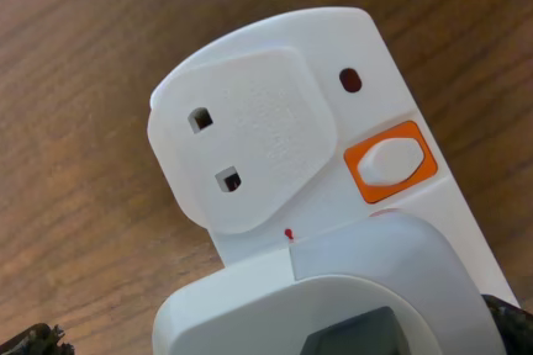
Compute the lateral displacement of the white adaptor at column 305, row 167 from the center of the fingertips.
1.5 centimeters right
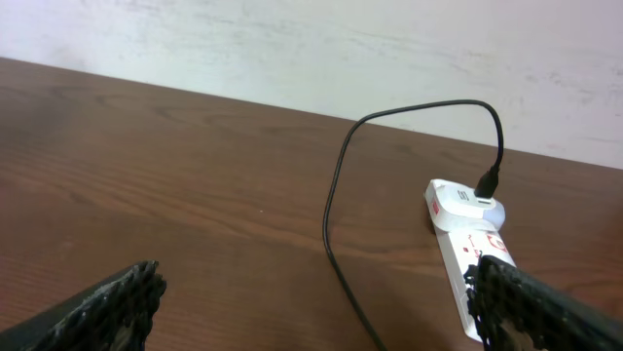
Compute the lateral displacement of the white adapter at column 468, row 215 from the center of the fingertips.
16.1 centimeters right
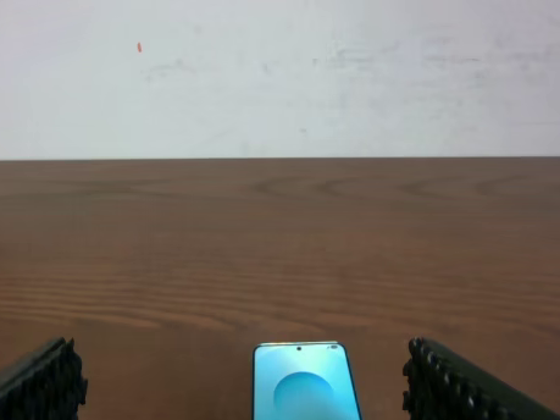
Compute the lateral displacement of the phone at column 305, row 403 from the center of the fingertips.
3.6 centimeters right
